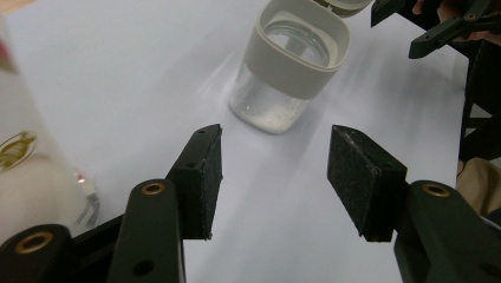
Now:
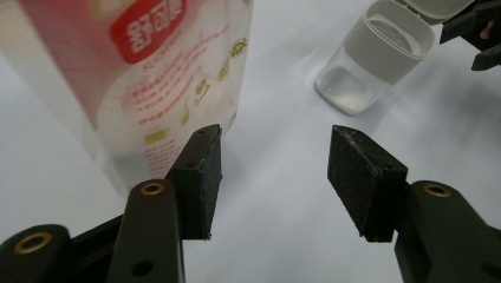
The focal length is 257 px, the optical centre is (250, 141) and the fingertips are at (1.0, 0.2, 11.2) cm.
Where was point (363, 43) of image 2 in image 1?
[265, 58]
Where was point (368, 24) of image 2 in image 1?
[263, 36]
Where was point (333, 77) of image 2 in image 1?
[248, 93]
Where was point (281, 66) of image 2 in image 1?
[185, 88]
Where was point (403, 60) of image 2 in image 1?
[315, 74]
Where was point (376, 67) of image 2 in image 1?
[287, 85]
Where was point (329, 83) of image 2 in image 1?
[245, 100]
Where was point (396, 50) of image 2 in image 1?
[303, 65]
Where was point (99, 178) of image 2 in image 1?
out of view
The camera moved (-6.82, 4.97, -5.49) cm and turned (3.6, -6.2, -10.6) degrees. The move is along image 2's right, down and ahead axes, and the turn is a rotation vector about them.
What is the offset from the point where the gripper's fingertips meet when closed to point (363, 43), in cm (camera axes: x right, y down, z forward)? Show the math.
Same point in image 1: (265, 58)
Lens distortion: small
Corrected for the turn = (265, 58) rotated by (-3.6, 6.2, 10.6) degrees = (306, 81)
Shift in x = 306 - 363 = -57 px
Pixels from centre = 306 - 250 = 56 px
Depth = (focal length * move right - pixels from centre * move ahead) / shift = (257 * (-6.82) - 56 * (-5.49)) / (-57) = (-1752.74 - (-307.44)) / (-57) = -1445.3 / (-57) = 25.4 cm
Right of the camera ≈ 11.2 cm
Down from the camera ≈ -9.8 cm
Offset = (right, down, depth) - fingertips = (11.2, -9.8, 25.4) - (1.0, 0.2, 11.2) = (10.2, -10.0, 14.2) cm
Between the fingers? no
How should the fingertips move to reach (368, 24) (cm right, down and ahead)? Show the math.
Same point in image 1: (263, 36)
Lens distortion: small
Corrected for the turn = (263, 36) rotated by (-3.6, 6.2, 10.6) degrees = (308, 60)
Shift in x = 308 - 368 = -60 px
Pixels from centre = 308 - 250 = 58 px
Depth = (focal length * move right - pixels from centre * move ahead) / shift = (257 * (-6.82) - 58 * (-5.49)) / (-60) = (-1752.74 - (-318.42)) / (-60) = -1434.32 / (-60) = 23.9 cm
Right of the camera ≈ 11.0 cm
Down from the camera ≈ -11.0 cm
Offset = (right, down, depth) - fingertips = (11.0, -11.0, 23.9) - (1.0, 0.2, 11.2) = (10.0, -11.2, 12.7) cm
Between the fingers? no
